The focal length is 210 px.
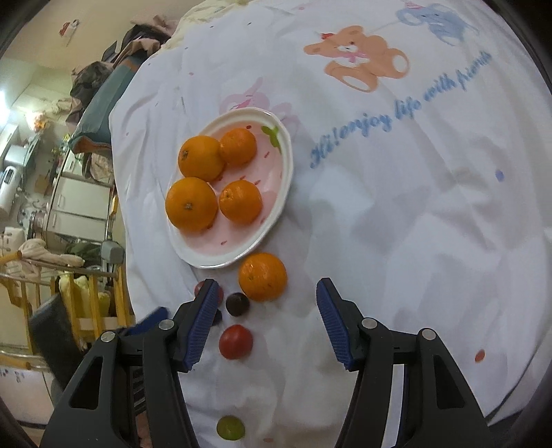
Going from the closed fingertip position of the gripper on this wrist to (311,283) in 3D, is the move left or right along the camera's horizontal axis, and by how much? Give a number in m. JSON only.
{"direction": "right", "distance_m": 0.035}

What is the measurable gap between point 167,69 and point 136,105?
5.85 inches

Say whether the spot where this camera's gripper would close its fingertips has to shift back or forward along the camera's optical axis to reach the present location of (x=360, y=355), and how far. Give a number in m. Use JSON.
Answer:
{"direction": "back", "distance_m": 0.066}

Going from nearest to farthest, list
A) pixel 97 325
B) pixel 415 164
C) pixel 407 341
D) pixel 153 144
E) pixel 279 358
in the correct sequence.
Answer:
1. pixel 407 341
2. pixel 415 164
3. pixel 279 358
4. pixel 153 144
5. pixel 97 325

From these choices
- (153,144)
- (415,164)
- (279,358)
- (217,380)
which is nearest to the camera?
(415,164)

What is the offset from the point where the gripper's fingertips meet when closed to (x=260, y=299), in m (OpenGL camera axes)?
(-0.007, -0.024, -0.047)

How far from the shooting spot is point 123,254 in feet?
5.163

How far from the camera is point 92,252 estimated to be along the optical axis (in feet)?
5.473

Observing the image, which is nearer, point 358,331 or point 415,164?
point 358,331

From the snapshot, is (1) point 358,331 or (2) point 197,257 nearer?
(1) point 358,331

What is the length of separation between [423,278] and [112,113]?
27.30 inches

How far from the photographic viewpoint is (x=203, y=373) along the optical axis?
0.683 ft

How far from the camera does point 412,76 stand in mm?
133

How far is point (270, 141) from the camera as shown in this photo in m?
0.222

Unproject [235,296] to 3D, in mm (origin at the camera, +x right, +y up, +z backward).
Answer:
(-32, -66, -201)

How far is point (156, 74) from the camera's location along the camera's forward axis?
434mm

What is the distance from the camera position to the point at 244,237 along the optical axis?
0.218 metres

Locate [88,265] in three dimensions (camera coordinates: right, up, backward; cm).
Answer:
(-188.4, -37.8, -161.9)

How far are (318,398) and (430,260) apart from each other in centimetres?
13.7

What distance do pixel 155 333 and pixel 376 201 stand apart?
0.157 metres

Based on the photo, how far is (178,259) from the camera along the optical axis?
264 millimetres

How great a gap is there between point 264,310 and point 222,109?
284mm

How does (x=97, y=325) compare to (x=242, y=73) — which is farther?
(x=97, y=325)

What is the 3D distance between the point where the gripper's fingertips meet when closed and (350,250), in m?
0.063

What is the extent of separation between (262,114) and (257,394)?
0.984ft

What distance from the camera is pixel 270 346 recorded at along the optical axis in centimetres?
17.9

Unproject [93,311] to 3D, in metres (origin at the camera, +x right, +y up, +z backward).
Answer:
(-1.261, -0.591, -1.062)
